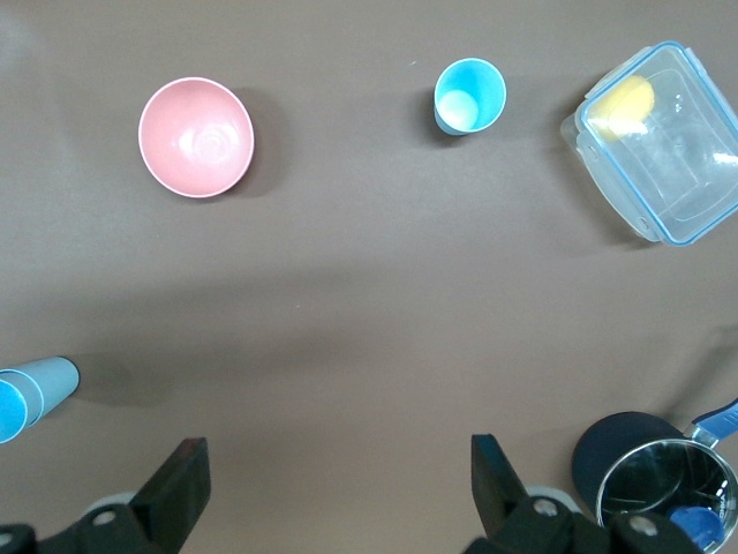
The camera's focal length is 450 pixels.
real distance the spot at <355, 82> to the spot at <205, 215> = 25 centimeters
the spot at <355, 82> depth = 55 centimeters
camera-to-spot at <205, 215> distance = 58 centimeters
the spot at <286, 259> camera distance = 58 centimeters
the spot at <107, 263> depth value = 59 centimeters
